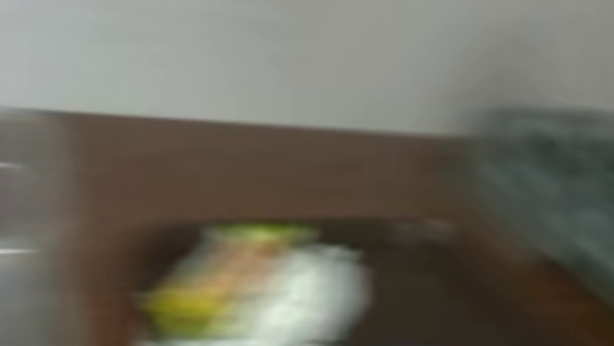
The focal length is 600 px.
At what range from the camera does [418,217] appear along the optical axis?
1.932 ft

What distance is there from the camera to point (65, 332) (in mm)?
340

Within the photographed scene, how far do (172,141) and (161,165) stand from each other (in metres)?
0.054

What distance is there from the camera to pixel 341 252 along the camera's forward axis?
49.3 cm

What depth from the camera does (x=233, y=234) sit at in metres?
0.454

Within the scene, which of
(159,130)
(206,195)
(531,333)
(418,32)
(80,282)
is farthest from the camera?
(418,32)

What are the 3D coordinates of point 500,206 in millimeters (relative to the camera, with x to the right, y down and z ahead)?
(189, 33, 583)

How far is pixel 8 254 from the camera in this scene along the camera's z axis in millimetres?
386

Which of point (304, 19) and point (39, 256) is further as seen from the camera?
point (304, 19)

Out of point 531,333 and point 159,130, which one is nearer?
point 531,333

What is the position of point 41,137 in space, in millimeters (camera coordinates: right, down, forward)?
(-235, -31, 536)

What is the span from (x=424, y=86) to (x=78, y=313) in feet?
1.830

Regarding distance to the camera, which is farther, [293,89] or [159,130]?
[293,89]

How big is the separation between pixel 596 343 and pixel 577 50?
0.565 meters

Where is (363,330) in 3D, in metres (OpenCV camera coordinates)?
(0.039, 0.108, 0.409)

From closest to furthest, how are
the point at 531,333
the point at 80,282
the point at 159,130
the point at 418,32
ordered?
the point at 80,282 < the point at 531,333 < the point at 159,130 < the point at 418,32

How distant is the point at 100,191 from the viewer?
0.484 metres

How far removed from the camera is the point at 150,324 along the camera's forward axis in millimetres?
360

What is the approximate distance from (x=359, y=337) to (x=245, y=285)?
8.6 centimetres

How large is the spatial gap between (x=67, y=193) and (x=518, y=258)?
0.402 m

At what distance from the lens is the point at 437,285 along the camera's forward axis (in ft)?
1.592

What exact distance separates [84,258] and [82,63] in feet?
0.798

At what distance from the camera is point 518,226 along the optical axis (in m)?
0.560
